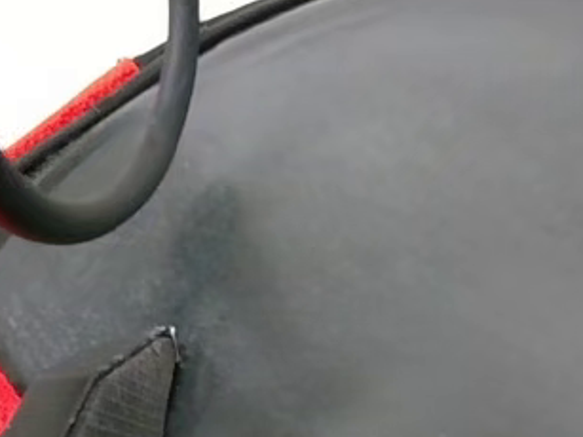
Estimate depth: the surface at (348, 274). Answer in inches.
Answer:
roughly 4.5 in
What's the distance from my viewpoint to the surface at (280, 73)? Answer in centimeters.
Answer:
roughly 13.8 cm
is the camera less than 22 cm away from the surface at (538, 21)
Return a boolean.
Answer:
true
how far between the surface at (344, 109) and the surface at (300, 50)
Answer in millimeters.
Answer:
roughly 16 mm
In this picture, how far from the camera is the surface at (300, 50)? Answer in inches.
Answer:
roughly 5.6 in
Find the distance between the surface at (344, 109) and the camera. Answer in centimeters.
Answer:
roughly 13.3 cm
